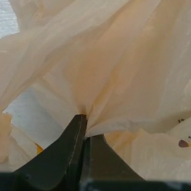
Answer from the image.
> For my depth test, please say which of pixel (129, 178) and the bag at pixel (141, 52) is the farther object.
Of pixel (129, 178) and the bag at pixel (141, 52), the more remote from the camera is the bag at pixel (141, 52).
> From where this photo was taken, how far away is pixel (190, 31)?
In this image, the depth of pixel (190, 31) is roughly 14.8 centimeters.
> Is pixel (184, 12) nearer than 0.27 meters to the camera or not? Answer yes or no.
Yes.
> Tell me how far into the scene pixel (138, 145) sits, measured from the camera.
The camera sees pixel (138, 145) at a depth of 22.0 centimeters.
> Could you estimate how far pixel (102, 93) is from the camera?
Measured from the camera, pixel (102, 93) is 14.5 centimeters away.
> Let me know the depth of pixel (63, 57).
The range from the camera to pixel (63, 57) is 15.6 centimeters.
